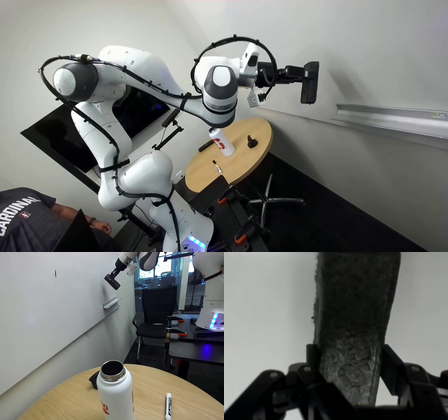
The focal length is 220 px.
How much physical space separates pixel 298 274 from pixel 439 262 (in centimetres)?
18.9

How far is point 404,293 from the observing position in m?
0.289

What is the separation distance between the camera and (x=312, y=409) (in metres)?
0.100

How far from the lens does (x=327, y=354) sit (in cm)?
14.8

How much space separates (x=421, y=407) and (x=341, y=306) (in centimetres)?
7.4

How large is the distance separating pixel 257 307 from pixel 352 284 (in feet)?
0.636

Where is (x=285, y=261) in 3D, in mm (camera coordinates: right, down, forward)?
(-74, -110, 313)

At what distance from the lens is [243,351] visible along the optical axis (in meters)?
0.274

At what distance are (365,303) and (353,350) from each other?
0.032 m

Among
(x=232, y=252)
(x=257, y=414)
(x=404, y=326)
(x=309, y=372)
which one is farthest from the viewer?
(x=232, y=252)

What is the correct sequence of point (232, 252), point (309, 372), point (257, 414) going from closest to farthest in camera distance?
1. point (257, 414)
2. point (309, 372)
3. point (232, 252)

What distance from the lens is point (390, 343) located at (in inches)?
10.53

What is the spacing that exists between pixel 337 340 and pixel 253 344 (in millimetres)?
171

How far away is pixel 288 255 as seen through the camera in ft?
1.037

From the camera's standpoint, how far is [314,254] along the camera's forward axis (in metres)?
0.317

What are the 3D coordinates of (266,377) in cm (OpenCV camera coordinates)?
(-3.6, 2.2, 11.1)

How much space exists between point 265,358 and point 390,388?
176mm

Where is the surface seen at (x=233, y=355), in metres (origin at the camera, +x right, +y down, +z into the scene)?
(-0.135, 0.026, 0.273)

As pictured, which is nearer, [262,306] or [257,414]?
[257,414]

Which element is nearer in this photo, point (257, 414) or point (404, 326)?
point (257, 414)

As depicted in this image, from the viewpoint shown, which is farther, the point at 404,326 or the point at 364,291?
the point at 404,326

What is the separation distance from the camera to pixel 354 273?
134 mm

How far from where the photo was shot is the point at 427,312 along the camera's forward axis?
280 millimetres
